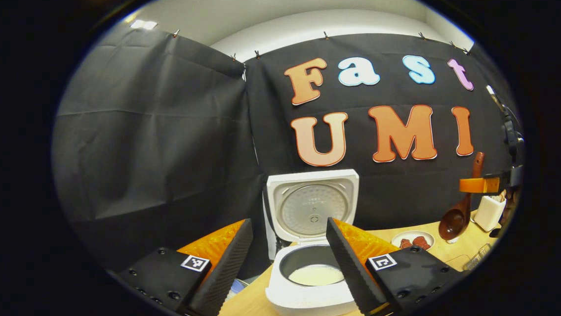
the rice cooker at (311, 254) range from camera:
37 centimeters
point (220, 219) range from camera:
70 centimeters
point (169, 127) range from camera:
54 centimeters
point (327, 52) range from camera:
76 centimeters
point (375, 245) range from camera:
8 centimeters
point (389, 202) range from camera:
64 centimeters
